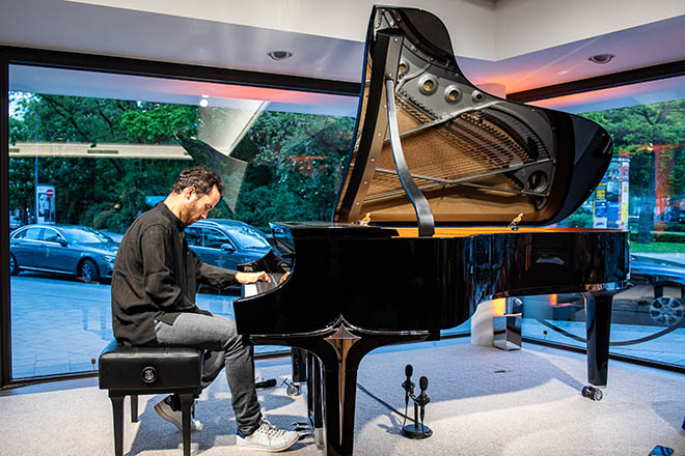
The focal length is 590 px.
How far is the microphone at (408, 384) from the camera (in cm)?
306.2
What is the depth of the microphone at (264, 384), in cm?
388.9
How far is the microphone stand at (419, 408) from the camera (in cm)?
304.5
